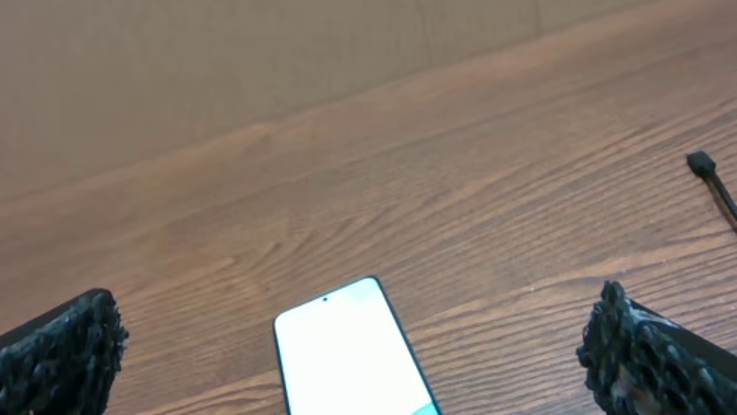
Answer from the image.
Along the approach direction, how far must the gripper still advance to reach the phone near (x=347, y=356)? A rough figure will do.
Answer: 13 cm
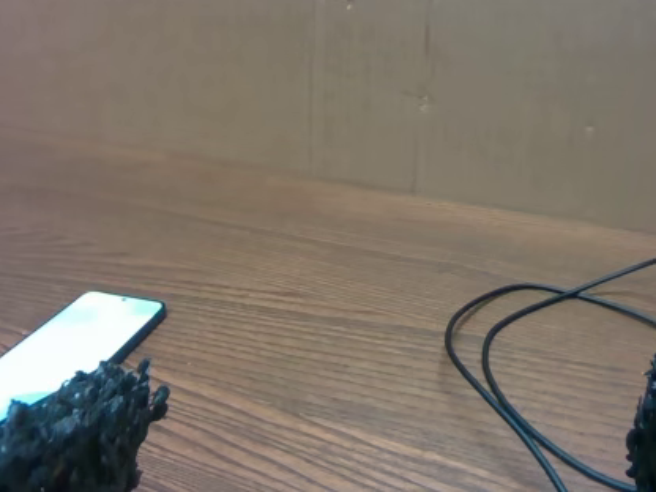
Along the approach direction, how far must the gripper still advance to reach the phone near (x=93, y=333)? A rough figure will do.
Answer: 23 cm
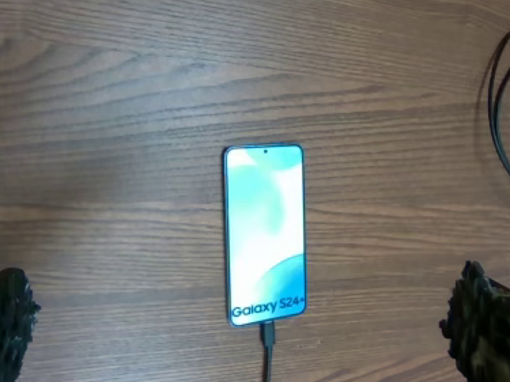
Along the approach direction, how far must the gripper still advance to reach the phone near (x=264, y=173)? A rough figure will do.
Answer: 27 cm
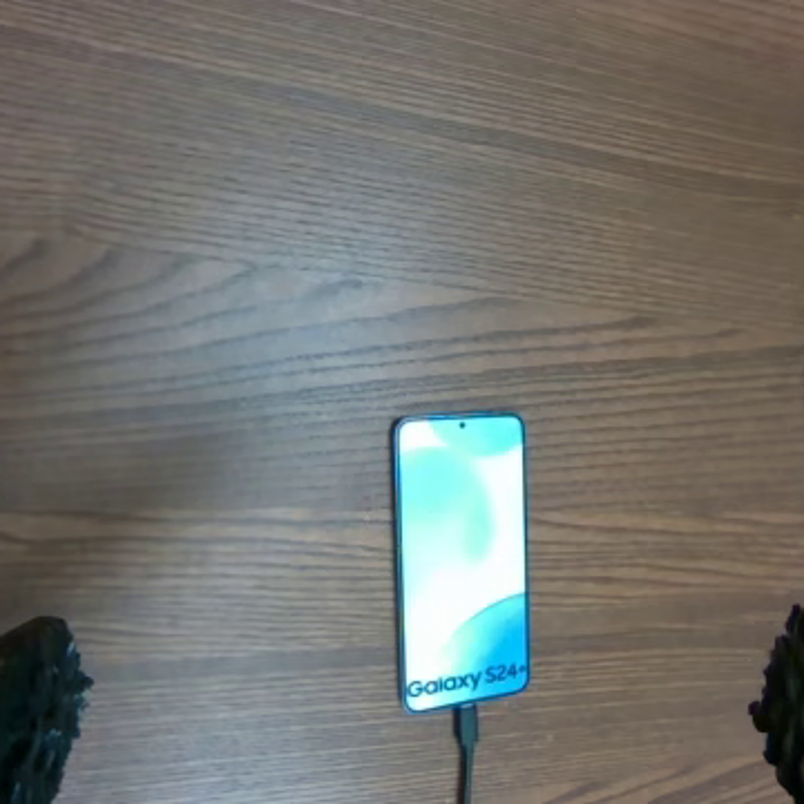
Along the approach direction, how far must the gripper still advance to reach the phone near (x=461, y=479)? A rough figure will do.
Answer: 26 cm
